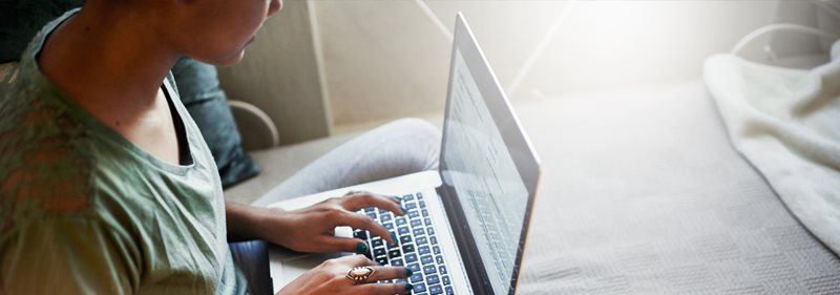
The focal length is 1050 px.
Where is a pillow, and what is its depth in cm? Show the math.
Location: (213, 119)
Endpoints: (184, 58), (242, 181)
Size in the image = √((242 − 184)² + (181 − 58)²) = 136 px
Real size ≈ 26.0 cm
Distance from the camera = focal length × real size ÷ size in the image = 1050 × 26.0 ÷ 136 = 200.7 cm
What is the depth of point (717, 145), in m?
2.006
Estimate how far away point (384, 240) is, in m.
1.667
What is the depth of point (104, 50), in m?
1.311
